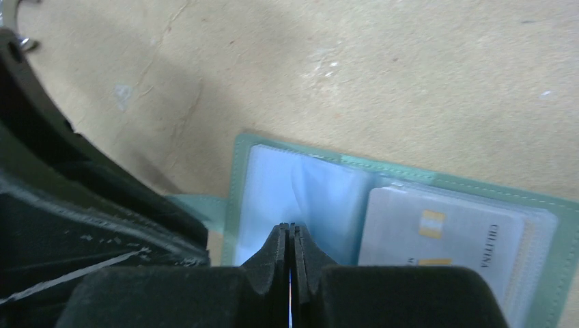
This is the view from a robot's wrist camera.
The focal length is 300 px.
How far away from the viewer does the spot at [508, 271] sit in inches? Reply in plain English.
I'd say 4.8 inches.
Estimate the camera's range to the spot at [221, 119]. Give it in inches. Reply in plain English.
The camera is 6.6 inches from the spot at [221, 119].
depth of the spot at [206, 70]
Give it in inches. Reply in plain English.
Depth: 6.6 inches.
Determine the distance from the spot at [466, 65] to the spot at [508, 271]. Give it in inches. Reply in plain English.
3.5 inches or so.
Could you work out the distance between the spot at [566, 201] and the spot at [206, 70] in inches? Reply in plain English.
I get 7.1 inches.
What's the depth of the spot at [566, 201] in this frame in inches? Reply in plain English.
4.7 inches from the camera.
